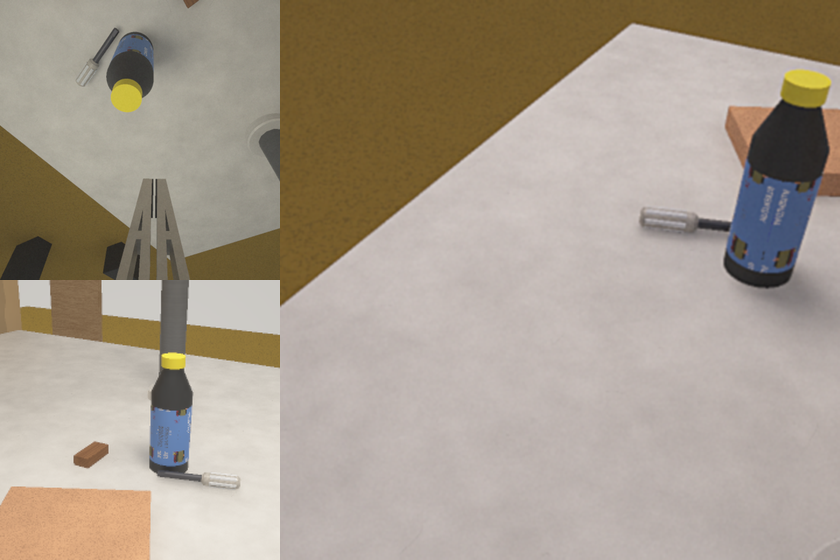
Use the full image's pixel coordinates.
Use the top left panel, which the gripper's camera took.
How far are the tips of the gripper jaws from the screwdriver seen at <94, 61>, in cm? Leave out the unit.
28.8

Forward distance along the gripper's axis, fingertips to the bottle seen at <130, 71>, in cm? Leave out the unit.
15.7

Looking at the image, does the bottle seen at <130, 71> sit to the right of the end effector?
no

